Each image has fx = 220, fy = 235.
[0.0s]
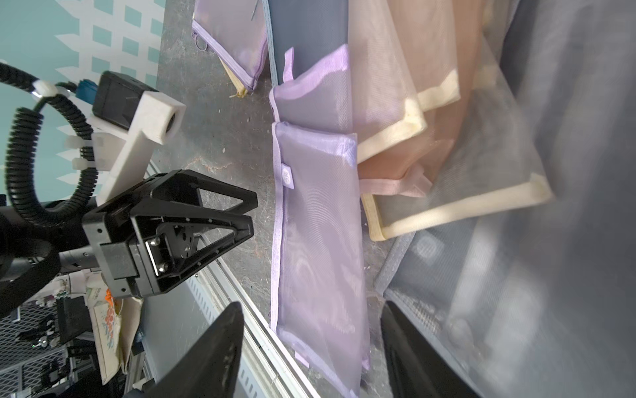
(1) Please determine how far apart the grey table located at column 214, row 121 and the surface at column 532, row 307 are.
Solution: My estimate is 411 millimetres.
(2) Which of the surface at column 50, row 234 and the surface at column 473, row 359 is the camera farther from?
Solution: The surface at column 50, row 234, I'd say.
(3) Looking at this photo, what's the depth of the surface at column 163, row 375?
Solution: It's about 564 millimetres away.
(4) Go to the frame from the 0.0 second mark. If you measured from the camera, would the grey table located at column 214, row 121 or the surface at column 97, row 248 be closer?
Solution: That would be the surface at column 97, row 248.
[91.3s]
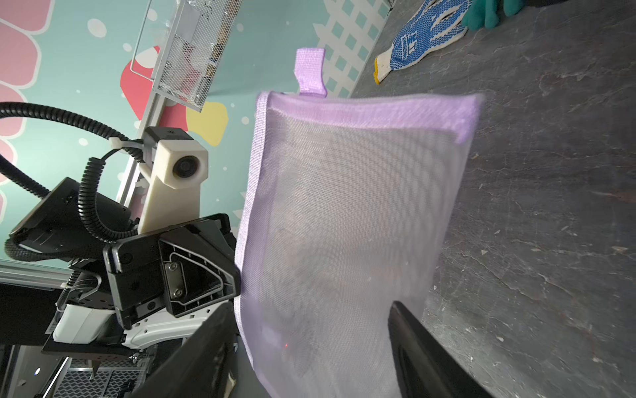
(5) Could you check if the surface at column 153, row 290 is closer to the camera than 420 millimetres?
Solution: Yes.
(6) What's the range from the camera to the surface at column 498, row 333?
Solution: Estimated at 212 millimetres.
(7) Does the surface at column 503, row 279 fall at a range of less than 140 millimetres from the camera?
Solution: No.
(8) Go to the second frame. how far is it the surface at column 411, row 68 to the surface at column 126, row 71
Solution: Just about 616 millimetres.
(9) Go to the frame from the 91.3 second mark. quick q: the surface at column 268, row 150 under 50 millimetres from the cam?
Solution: No.
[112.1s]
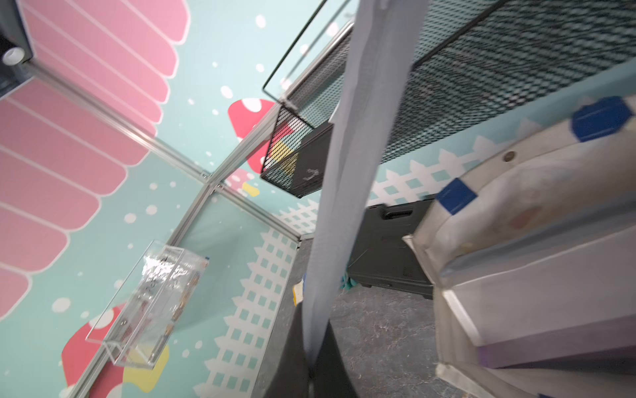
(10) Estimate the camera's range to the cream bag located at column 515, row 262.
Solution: 201 millimetres.
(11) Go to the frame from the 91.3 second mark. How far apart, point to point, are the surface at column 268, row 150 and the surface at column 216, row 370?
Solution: Best guess: 99 millimetres.
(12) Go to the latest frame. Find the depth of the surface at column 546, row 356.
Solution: Somewhere near 183 millimetres.
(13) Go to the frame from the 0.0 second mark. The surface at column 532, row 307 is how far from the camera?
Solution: The surface at column 532, row 307 sits about 109 millimetres away.
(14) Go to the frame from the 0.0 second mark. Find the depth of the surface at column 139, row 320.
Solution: Roughly 632 millimetres.
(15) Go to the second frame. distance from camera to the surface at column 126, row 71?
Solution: 498 millimetres, roughly.
